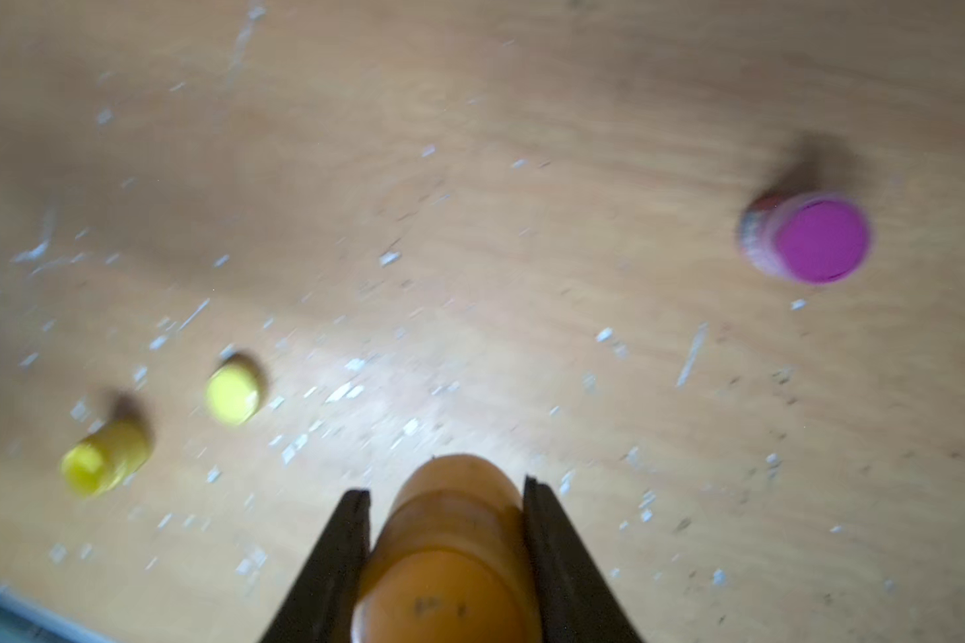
Input: What gripper opening do I need for the loose yellow lid near (233, 391)?
Output: approximately 3.7 cm
Input: Tell me how far it is between the yellow jar near (106, 457) and the loose yellow lid near (233, 391).
Output: approximately 8.6 cm
Input: Find the distance between the yellow jar near (106, 457) and the camera.
Output: approximately 26.5 cm
Input: Please tell me the depth of the pink-lidded jar near (812, 237) as seen from the camera.
Output: approximately 16.9 cm
Input: Let me know the depth of the loose yellow lid near (233, 391).
Output: approximately 26.2 cm
